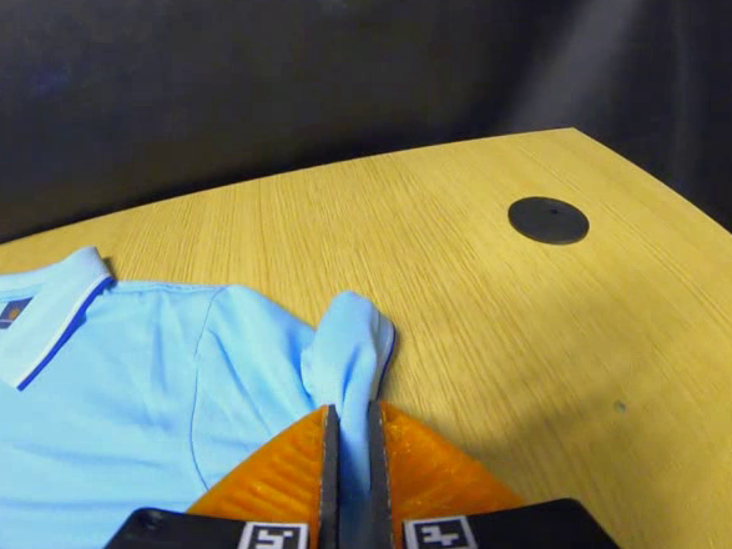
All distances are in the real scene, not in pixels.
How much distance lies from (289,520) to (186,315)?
15.2cm

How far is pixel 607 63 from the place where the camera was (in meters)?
0.338

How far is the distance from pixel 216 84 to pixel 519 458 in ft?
1.047

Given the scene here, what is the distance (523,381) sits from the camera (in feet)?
0.485

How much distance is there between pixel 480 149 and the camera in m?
0.304

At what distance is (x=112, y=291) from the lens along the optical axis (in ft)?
0.714

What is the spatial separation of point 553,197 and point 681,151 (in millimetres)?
437

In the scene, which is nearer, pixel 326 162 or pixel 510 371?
pixel 510 371

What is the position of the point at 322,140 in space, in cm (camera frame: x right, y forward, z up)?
(-3.7, 32.0, 12.9)

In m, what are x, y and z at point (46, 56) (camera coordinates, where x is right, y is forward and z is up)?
(-0.239, 0.178, 0.177)

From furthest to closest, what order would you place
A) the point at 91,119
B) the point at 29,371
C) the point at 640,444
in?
1. the point at 91,119
2. the point at 29,371
3. the point at 640,444

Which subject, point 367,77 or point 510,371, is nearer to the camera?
point 510,371

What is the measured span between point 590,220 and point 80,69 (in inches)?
14.91

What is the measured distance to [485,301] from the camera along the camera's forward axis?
0.596 feet

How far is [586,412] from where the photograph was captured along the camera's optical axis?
0.433 ft

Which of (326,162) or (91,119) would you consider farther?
(326,162)

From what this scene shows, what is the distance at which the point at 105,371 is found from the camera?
0.568 feet

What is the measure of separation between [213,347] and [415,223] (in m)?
0.138

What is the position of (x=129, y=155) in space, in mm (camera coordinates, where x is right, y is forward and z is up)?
(-192, 268, 106)

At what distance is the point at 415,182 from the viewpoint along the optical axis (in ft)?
0.887

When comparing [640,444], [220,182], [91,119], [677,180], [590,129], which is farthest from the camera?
[677,180]

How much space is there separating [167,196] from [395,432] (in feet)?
0.953

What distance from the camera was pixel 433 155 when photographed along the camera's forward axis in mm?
302
